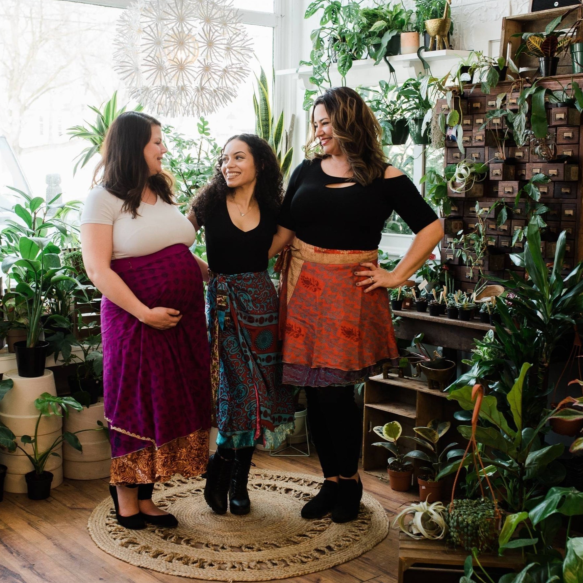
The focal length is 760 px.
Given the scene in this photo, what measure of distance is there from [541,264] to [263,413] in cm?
117

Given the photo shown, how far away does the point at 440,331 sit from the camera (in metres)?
3.39

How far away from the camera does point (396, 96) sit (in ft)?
12.6

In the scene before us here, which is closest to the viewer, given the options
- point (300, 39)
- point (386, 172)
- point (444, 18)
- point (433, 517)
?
point (433, 517)

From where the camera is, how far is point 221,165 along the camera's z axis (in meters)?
2.92

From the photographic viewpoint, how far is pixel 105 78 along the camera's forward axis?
415 centimetres

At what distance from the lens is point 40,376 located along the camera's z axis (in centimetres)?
339

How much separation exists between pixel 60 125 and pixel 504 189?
7.68 feet

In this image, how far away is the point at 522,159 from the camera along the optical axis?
10.5 feet

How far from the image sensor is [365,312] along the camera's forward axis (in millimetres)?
2924

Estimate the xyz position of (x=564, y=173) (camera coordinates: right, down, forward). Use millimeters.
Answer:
(1069, -463, 2994)

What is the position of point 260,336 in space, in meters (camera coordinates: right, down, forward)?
(-0.12, 0.18, 2.97)

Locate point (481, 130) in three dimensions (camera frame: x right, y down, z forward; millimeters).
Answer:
(815, -688, 3266)

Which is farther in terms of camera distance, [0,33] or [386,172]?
[0,33]

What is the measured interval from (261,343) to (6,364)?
1279 millimetres

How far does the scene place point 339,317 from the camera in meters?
2.87

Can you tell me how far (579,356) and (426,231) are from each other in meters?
0.72

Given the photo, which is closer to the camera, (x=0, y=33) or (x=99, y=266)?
(x=99, y=266)

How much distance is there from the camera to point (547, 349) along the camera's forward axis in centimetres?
278

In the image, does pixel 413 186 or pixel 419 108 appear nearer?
pixel 413 186

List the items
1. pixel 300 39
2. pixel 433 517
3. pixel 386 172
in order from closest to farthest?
pixel 433 517, pixel 386 172, pixel 300 39

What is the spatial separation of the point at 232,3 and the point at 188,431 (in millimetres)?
1749

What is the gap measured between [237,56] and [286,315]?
1046 millimetres
